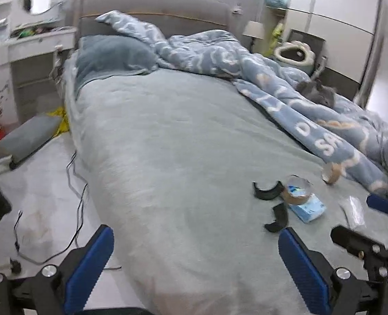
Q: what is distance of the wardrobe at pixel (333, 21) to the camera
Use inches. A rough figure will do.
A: About 59 inches from the camera.
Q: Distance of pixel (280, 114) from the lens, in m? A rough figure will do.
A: Looks like 0.57 meters.
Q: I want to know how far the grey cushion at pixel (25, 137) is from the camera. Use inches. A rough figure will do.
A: 37 inches or so.
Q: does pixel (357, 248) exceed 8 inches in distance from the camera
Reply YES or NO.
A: NO
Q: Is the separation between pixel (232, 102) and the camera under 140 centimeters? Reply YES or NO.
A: YES
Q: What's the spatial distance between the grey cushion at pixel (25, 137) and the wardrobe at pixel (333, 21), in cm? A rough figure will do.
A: It comes to 284 centimeters.
